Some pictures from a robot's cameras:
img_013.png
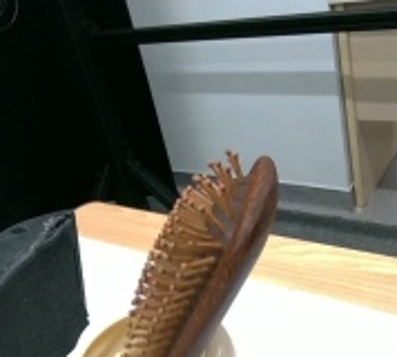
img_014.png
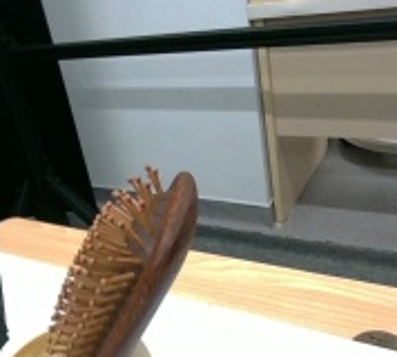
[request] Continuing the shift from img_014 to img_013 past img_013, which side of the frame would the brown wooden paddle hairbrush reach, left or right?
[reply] Right.
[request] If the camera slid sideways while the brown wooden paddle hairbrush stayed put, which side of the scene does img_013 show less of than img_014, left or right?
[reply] Right.
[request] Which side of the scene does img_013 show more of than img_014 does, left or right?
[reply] Left.
